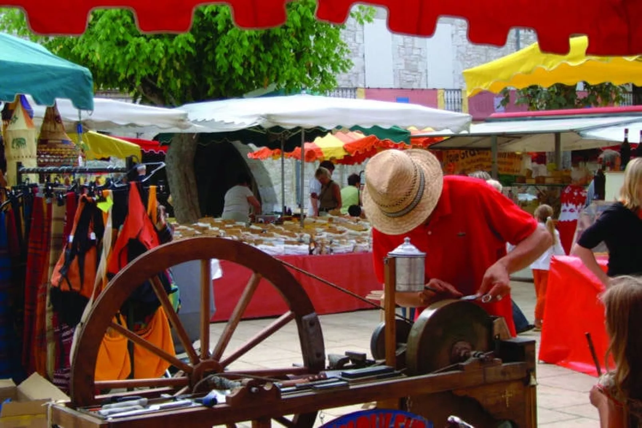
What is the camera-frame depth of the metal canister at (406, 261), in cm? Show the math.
Edges: (406, 237), (406, 292)
Real size across the view ≈ 21.1 cm
Size in the image = 292 - 237 = 55 px
Focal length ≈ 870 px
Distance = focal length × real size / size in the image = 870 × 21.1 / 55 = 333.8 cm
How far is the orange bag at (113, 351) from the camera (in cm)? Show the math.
Edges: (111, 328), (111, 380)
Real size across the view ≈ 29.4 cm
Size in the image = 380 - 328 = 52 px
Distance = focal length × real size / size in the image = 870 × 29.4 / 52 = 491.9 cm
